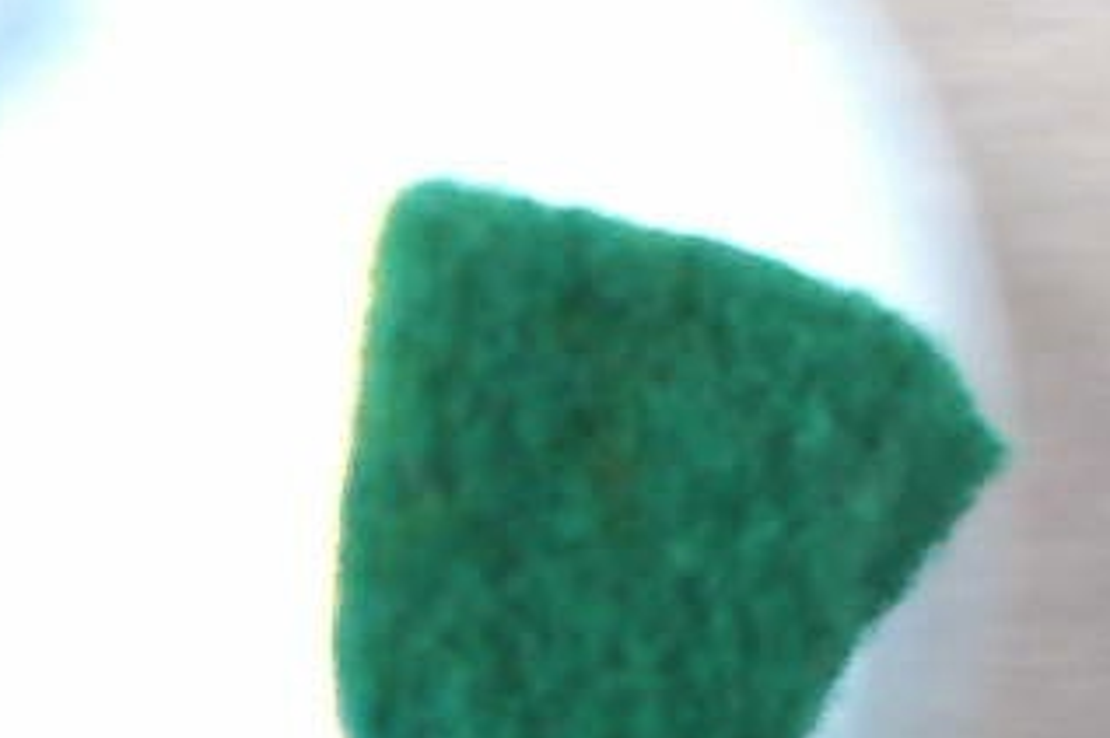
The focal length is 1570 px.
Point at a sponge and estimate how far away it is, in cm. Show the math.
Position in the image: (660, 459)
Edge pixels: (347, 479), (802, 735)
Size in the image = √((802 − 347)² + (735 − 479)²) = 522 px
Actual size ≈ 3.3 cm
Depth = focal length × actual size ÷ size in the image = 1570 × 3.3 ÷ 522 = 9.9 cm
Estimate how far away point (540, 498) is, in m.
0.101
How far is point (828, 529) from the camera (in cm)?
10.3
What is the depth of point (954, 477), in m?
0.109
